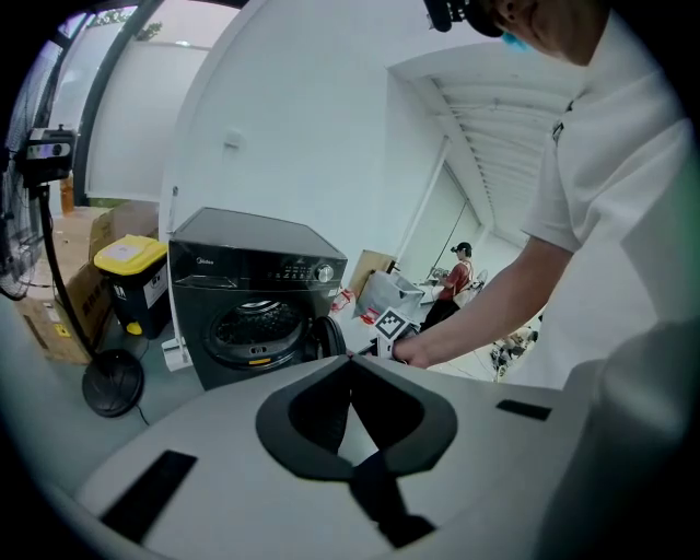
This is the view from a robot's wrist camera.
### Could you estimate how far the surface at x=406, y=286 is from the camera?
Approx. 6.5 ft.

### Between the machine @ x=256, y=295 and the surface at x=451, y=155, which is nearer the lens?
The machine @ x=256, y=295.

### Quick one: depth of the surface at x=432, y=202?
Approx. 7.1 ft.

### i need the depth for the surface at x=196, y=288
Approx. 1.2 ft.

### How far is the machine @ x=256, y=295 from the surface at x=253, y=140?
Approx. 3.2 ft.

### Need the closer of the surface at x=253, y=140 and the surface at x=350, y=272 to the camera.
The surface at x=253, y=140.

